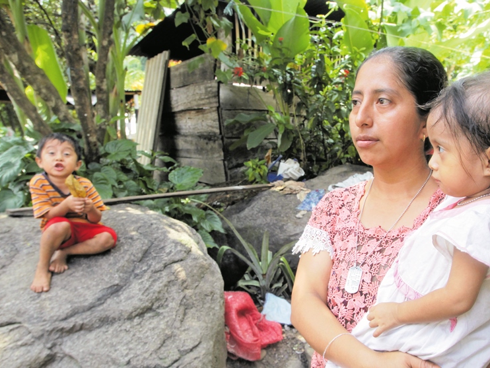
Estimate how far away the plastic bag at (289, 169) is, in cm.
466.8
